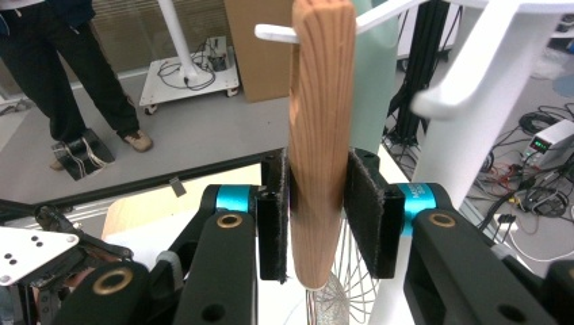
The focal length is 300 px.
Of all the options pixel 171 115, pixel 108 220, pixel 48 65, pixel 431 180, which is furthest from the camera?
pixel 171 115

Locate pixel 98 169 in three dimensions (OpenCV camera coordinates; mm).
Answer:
(-1040, 46, 1607)

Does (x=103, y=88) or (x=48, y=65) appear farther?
(x=103, y=88)

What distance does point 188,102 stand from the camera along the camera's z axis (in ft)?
6.541

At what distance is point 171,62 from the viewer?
2272 millimetres

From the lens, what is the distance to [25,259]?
0.253 m

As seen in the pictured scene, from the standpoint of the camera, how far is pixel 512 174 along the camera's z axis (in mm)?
1286

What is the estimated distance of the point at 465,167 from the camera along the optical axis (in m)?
0.093

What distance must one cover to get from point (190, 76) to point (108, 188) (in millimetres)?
964

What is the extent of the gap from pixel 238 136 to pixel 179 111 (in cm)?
52.2

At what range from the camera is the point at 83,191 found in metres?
1.501

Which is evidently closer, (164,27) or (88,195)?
(88,195)

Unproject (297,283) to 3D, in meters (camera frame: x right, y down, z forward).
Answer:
(0.015, 0.182, 0.438)

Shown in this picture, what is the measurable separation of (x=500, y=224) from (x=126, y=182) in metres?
1.707

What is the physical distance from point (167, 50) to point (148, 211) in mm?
2115

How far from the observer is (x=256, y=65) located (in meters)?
1.767

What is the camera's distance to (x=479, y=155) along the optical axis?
3.69 inches

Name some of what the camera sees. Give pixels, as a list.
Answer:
- white peg [274, 31]
